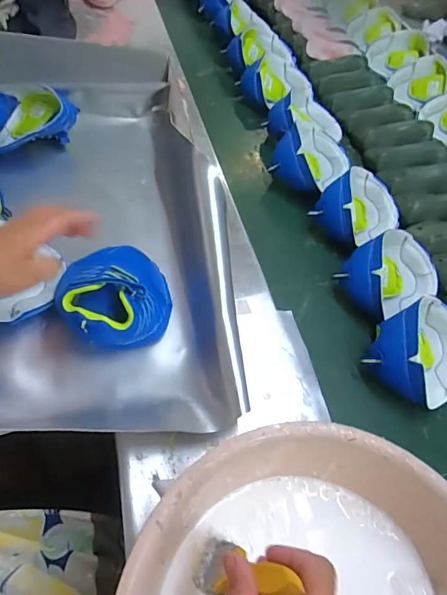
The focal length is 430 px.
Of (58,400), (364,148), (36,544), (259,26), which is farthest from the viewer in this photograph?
(259,26)

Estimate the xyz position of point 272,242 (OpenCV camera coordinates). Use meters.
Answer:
(0.089, -0.099, 0.776)

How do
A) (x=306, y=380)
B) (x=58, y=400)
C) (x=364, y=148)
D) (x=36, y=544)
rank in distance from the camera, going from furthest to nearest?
(x=364, y=148) > (x=306, y=380) > (x=58, y=400) > (x=36, y=544)

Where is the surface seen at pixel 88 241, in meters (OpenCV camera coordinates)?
(-0.219, -0.091, 0.701)

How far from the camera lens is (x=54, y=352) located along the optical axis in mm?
515

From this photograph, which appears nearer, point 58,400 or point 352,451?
point 352,451

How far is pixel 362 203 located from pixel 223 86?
485 millimetres

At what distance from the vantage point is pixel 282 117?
870 mm

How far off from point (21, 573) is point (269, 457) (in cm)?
25.5

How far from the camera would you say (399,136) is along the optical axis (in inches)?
36.39

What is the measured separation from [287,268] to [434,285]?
0.245 metres

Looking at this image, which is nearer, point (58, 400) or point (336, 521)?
point (336, 521)

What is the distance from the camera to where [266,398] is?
1.740ft

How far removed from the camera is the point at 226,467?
372mm

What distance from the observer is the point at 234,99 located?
39.86 inches

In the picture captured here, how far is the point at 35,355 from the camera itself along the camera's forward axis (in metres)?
0.506

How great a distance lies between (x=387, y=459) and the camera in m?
0.385

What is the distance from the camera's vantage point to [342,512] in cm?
41.8

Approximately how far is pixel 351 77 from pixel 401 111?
0.174 metres

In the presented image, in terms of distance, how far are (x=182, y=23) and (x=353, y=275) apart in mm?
1126

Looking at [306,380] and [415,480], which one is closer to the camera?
[415,480]

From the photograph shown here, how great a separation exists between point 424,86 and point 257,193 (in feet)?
2.053

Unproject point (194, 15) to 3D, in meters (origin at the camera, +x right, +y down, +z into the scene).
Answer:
(-0.086, -0.838, 1.278)
